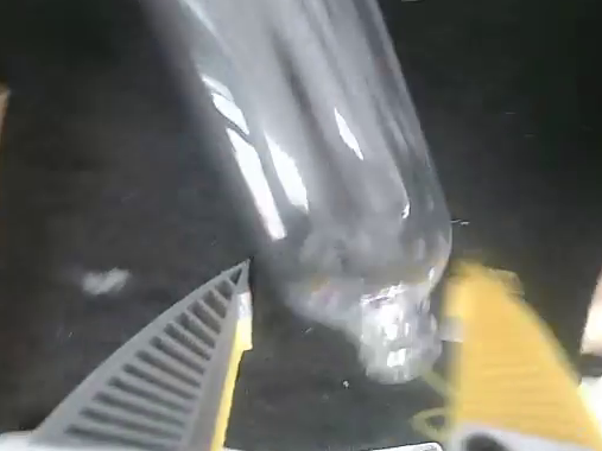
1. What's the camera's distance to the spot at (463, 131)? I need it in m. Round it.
0.15 metres
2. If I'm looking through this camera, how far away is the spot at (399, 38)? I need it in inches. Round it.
6 inches
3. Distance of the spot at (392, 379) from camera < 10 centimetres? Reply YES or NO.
NO
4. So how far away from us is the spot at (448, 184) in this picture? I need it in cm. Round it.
16 centimetres
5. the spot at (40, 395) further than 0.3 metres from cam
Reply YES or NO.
NO
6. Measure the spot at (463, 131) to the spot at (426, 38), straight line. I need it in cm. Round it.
3 centimetres
